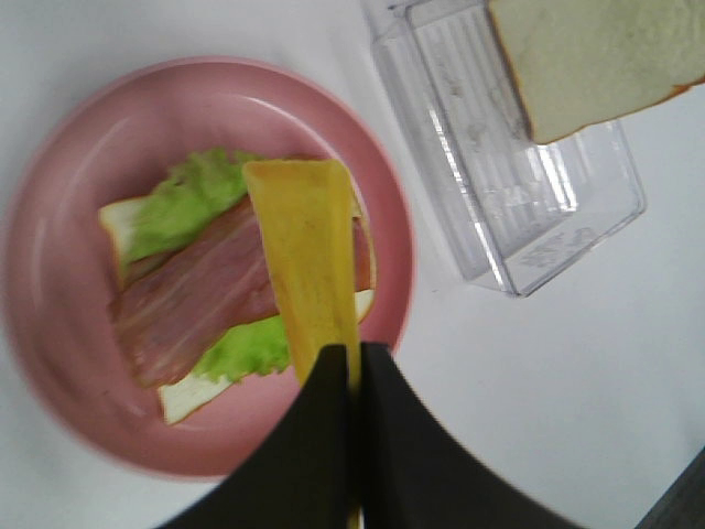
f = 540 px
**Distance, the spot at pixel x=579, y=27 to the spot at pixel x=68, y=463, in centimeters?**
Approximately 37.4 cm

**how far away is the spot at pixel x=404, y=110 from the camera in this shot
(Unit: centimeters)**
Approximately 35.2 cm

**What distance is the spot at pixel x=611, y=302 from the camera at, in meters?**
Approximately 0.434 m

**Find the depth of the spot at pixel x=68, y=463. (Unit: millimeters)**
Approximately 265 mm

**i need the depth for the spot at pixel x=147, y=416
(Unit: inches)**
Approximately 10.7 in

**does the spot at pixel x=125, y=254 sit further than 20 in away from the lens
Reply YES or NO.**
NO

